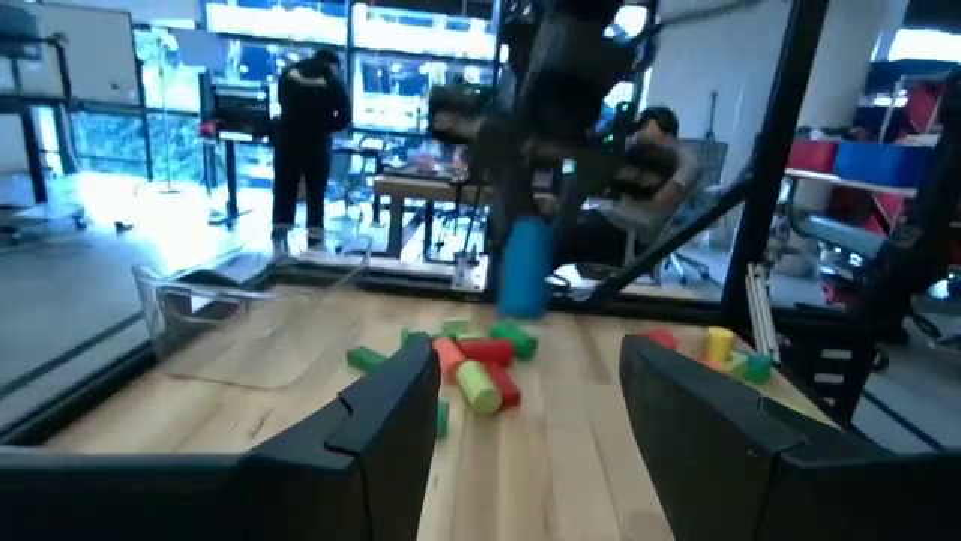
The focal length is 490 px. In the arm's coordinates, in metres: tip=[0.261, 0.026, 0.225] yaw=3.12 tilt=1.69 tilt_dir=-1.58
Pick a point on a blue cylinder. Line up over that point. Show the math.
Blue cylinder: at (526, 265)
Where the gripper would land: below the picture
Error right in the picture ≈ 0.017 m
Error up in the picture ≈ 0.200 m
Picture right, in the arm's axes = (cos(yaw), sin(yaw)) = (cos(3.12), sin(3.12)) = (-1.000, 0.022)
Picture up, in the arm's axes = (-sin(yaw), cos(yaw)) = (-0.022, -1.000)
Move = error right · picture right + error up · picture up = 0.017 · (-1.000, 0.022) + 0.200 · (-0.022, -1.000) = (-0.021, -0.200) m
Target = tip + move = (0.261, 0.026) + (-0.021, -0.200) = (0.240, -0.174) m
Distance to move = √((-0.021)² + (-0.200)²) = 0.201 m
Already lined up (within 0.02 m)? 0.201 ≥ 0.02, so no
